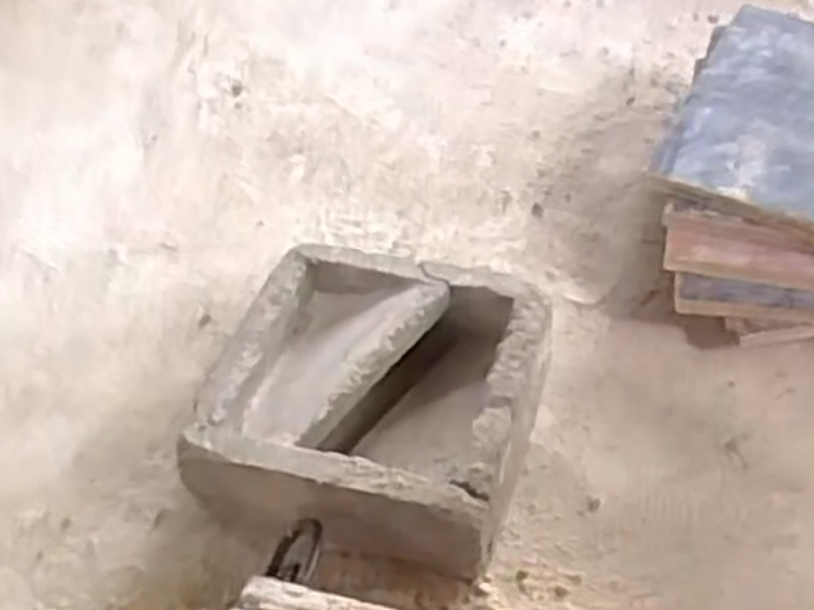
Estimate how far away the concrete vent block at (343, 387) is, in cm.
70.5
